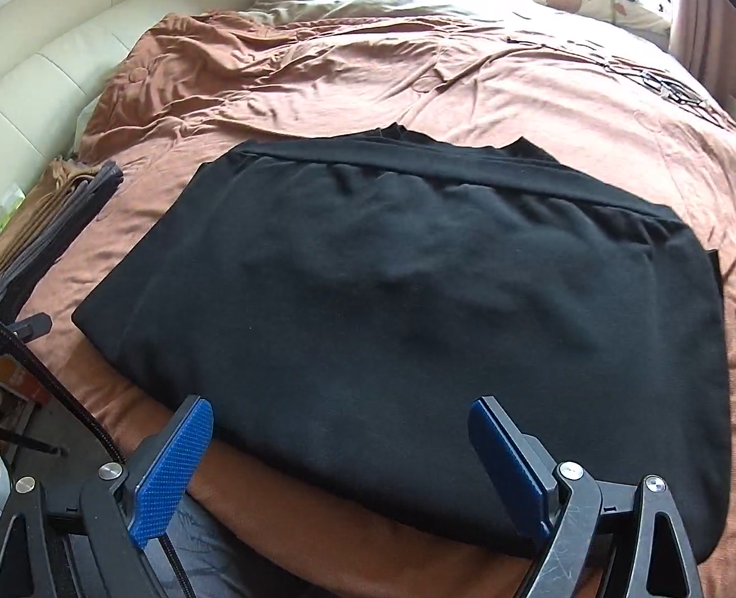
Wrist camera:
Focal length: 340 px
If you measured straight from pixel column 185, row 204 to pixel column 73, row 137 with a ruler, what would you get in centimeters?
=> About 71.6 cm
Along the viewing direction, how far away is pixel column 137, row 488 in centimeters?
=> About 6.4 cm
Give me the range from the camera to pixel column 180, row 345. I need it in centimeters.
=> About 25.1 cm
